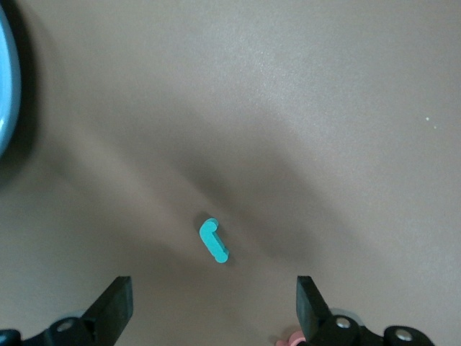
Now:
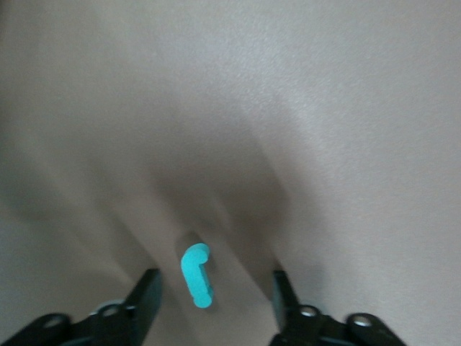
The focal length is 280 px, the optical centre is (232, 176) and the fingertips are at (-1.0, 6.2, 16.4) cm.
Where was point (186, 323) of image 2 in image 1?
[210, 273]
